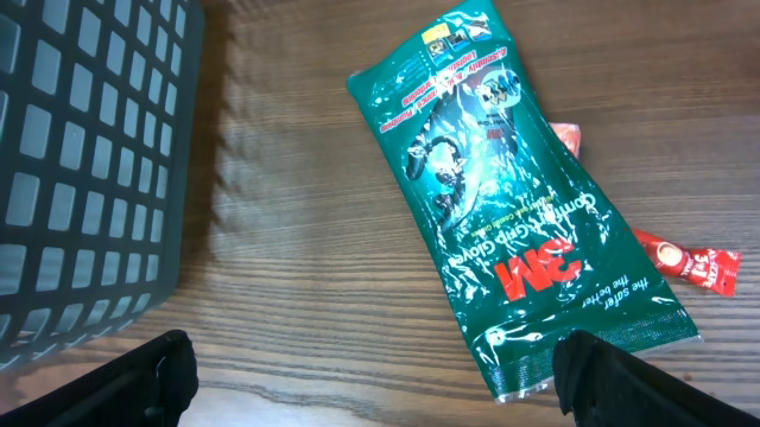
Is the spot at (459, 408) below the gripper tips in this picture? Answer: yes
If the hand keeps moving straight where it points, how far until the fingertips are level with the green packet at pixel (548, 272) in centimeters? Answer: 15.6cm
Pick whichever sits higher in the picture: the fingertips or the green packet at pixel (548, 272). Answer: the green packet at pixel (548, 272)
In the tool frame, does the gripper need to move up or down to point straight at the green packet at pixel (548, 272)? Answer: down
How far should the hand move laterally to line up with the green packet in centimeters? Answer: right 11.9cm
